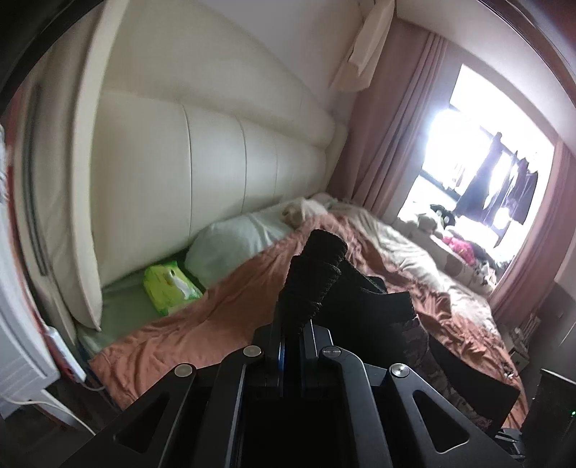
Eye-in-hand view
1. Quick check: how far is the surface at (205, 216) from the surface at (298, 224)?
about 29.1 centimeters
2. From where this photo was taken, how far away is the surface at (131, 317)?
about 34.7 centimeters
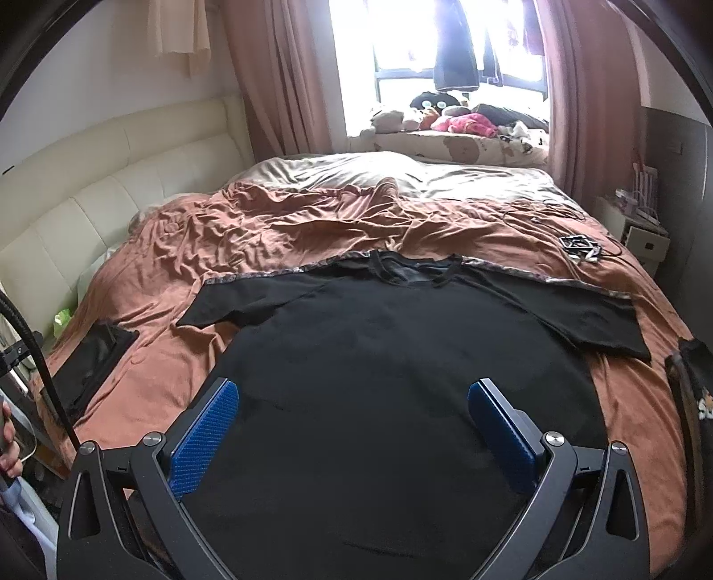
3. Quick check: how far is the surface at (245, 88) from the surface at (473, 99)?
about 146.5 centimeters
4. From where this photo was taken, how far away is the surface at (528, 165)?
about 126.0 centimeters
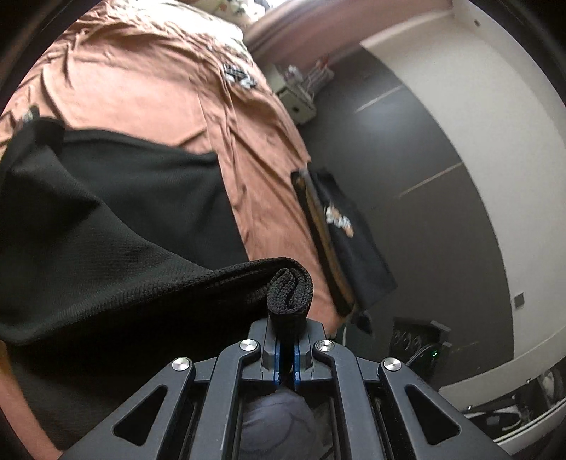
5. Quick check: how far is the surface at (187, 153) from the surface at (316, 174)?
about 30.3 centimeters
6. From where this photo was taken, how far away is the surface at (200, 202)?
about 26.3 centimeters
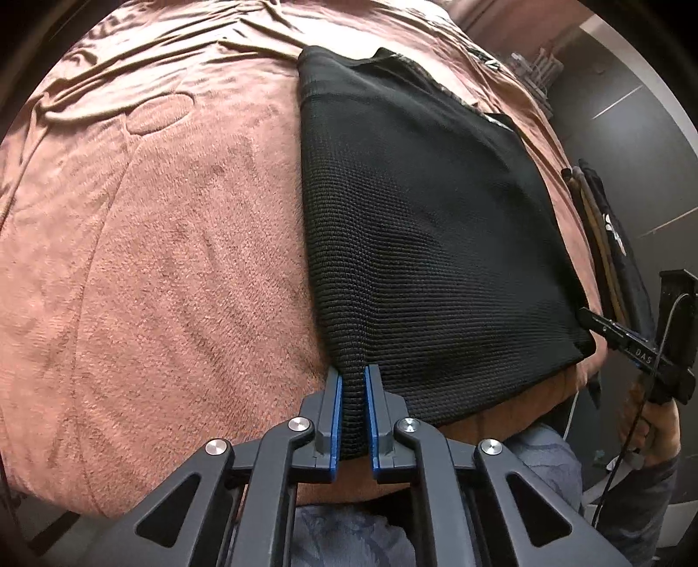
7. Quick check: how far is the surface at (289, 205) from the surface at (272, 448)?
about 12.0 centimeters
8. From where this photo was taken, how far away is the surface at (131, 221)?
about 10.2 centimeters
